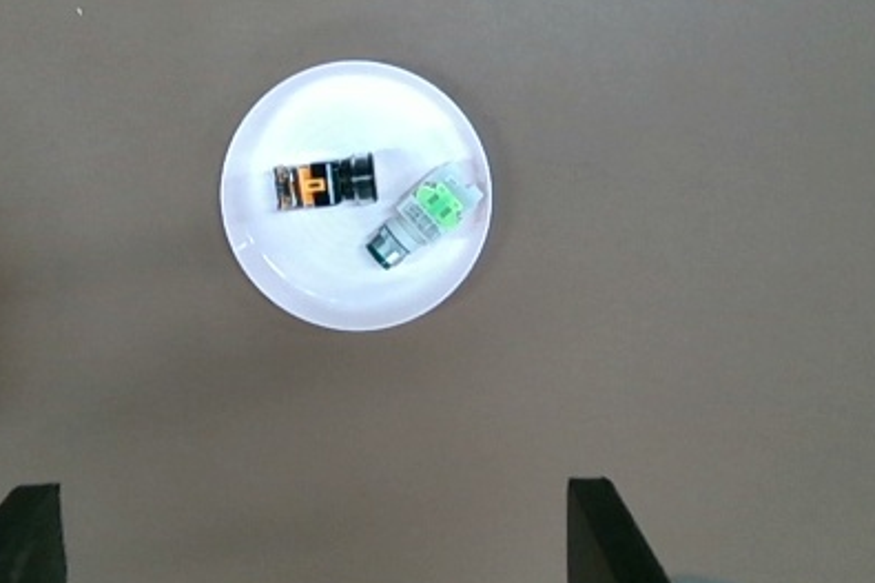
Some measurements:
### 100 mm wide hole, the plate pass or not
Return a boolean.
false

### In three-dimensional space, how far apart are the plate at (324, 295) and the switch at (328, 180)?
84 mm

### Compute the depth of the plate in camera coordinates.
599 mm

